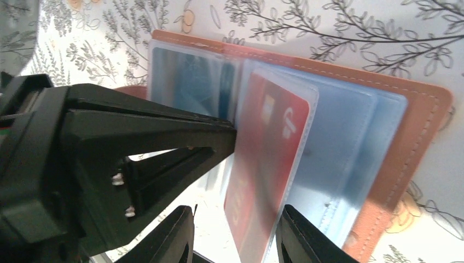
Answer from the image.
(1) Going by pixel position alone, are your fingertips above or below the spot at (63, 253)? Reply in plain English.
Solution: In the image, the fingertips are above the spot at (63, 253).
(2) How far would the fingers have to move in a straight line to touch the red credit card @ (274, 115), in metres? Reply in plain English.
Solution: Straight-line range from the fingertips to the red credit card @ (274, 115): 0.044 metres.
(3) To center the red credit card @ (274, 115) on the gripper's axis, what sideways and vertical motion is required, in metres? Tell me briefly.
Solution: The gripper should go 0.015 metres right and 0.037 metres up.
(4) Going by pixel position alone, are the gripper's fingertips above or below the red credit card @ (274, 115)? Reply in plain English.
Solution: In the image, the gripper's fingertips are below the red credit card @ (274, 115).
